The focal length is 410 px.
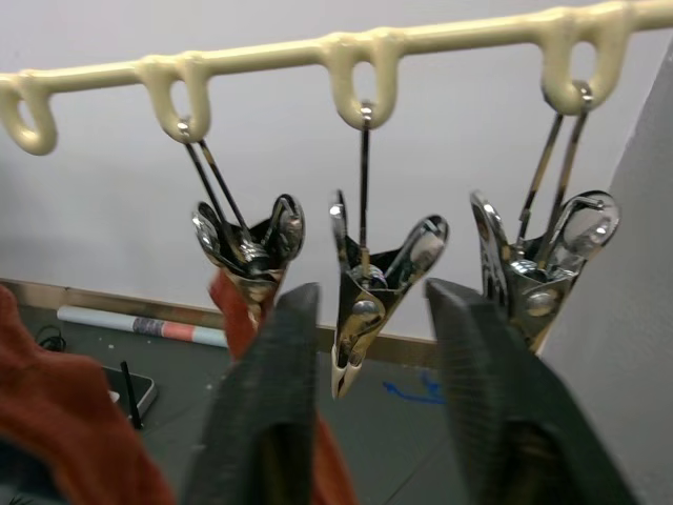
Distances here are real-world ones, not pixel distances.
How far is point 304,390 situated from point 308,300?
2.4cm

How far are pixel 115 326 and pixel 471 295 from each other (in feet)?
4.404

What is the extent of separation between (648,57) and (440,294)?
0.755m

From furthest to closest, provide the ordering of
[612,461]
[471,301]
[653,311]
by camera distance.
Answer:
[653,311], [471,301], [612,461]

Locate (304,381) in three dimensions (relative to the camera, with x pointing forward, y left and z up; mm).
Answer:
(67, 5, -21)

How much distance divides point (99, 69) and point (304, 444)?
96mm

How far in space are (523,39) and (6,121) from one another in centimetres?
12.4

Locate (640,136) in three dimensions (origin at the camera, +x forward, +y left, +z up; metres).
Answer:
(0.674, -0.503, 0.192)

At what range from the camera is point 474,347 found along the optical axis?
7.4 centimetres

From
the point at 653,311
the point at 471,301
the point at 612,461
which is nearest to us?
the point at 612,461

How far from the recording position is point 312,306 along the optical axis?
8.5cm

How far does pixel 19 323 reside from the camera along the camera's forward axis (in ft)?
0.610

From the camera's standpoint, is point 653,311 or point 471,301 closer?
point 471,301

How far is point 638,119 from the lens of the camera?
2.214 ft

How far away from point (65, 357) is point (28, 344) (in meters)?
0.017

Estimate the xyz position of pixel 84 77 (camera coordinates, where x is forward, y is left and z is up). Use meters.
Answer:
(0.098, 0.061, 0.042)

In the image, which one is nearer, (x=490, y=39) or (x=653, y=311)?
(x=490, y=39)

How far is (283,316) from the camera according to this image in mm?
78

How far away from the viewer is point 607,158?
720 mm

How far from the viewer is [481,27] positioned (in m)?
0.085

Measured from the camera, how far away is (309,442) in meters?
0.064

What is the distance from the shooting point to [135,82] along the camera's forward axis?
10.0 cm

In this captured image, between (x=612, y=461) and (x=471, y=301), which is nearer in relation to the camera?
(x=612, y=461)
